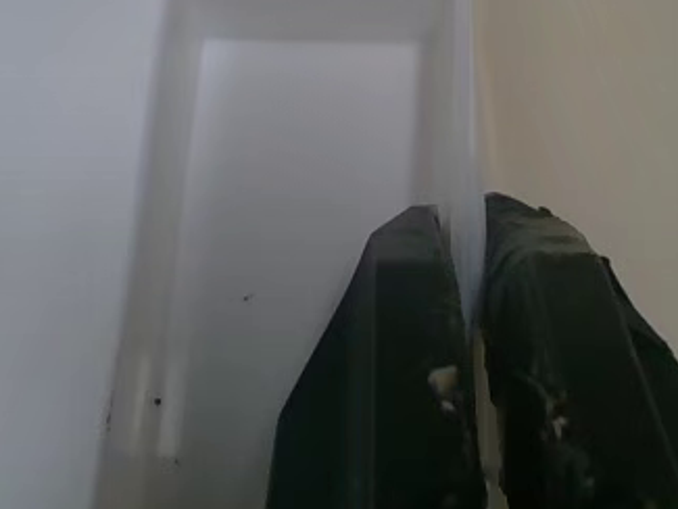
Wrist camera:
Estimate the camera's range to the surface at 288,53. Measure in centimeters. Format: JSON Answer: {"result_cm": 11.9}
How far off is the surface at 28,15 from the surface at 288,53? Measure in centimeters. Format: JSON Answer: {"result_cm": 3.9}
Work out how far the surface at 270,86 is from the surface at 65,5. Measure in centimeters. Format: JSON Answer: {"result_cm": 3.4}
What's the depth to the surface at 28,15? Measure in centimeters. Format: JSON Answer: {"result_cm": 12.2}
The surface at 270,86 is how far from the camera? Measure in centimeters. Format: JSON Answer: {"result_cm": 11.7}
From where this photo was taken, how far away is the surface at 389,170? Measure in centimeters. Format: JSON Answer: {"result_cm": 11.2}
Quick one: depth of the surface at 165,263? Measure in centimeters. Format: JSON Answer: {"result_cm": 10.6}
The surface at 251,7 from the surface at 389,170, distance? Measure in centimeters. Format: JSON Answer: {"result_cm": 3.2}
